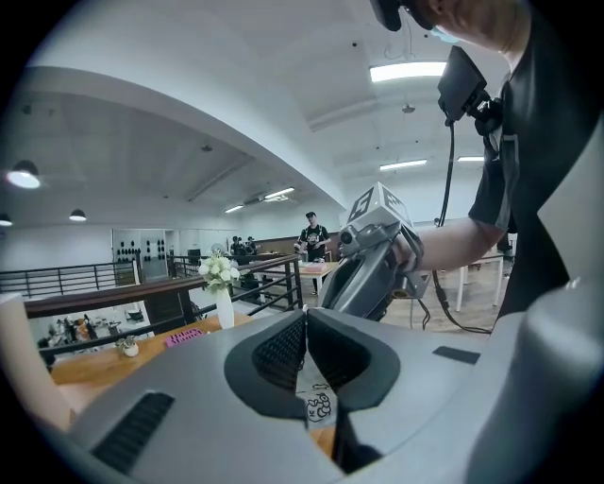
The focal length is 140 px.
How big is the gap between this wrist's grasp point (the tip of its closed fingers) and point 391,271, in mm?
83

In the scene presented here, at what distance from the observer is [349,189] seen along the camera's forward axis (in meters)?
4.735

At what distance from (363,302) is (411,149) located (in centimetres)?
499.5

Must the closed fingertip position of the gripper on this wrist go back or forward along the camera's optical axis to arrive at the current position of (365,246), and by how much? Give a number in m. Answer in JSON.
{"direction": "forward", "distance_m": 0.061}

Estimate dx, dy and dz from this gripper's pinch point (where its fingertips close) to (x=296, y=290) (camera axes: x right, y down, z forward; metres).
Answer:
(-0.094, 0.590, 1.679)

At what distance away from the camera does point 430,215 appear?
3497 mm

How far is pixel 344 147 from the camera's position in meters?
3.304

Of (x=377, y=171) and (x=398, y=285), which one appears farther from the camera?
(x=377, y=171)

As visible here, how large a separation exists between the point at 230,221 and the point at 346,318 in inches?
259.04

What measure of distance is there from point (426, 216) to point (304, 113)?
433.5 centimetres

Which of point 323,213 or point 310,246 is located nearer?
point 310,246

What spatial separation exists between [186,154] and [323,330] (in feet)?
13.521

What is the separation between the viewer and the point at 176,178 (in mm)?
3195

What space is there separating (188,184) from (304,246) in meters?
4.339

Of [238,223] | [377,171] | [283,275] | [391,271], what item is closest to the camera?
[391,271]

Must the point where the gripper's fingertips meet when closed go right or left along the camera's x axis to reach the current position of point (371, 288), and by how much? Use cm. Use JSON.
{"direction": "right", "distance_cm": 5.2}

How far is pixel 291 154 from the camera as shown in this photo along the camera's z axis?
5.817 ft

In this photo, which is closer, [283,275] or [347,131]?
[283,275]

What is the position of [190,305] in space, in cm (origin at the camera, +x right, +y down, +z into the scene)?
(-67.6, 38.8, 67.9)

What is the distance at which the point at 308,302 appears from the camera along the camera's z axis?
8.873ft

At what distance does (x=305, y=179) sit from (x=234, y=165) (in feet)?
7.530

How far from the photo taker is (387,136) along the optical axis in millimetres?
2753

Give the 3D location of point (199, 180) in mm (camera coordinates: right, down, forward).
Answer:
(-3222, -1891, 3675)

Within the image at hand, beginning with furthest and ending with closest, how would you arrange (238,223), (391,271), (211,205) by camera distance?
(238,223)
(211,205)
(391,271)

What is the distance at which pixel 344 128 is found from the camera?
102.86 inches

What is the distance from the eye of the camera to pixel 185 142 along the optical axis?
2081 mm

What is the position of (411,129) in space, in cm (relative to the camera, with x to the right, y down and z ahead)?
(254.6, -263.2, 239.2)
